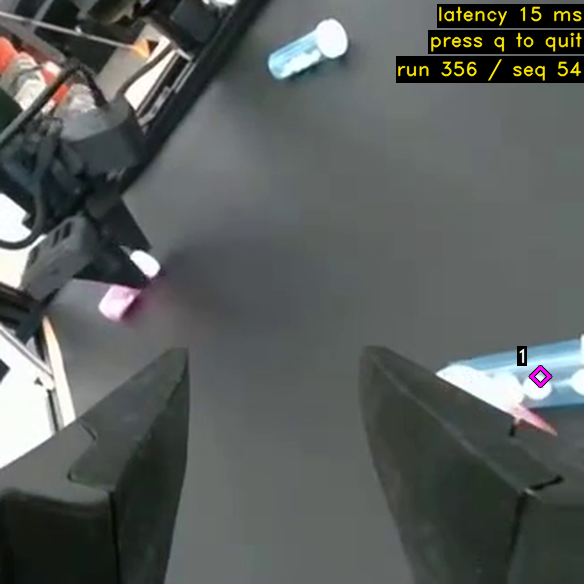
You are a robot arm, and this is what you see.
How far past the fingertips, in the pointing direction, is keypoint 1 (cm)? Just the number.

9.4

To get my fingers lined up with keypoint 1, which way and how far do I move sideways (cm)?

right: 11.2

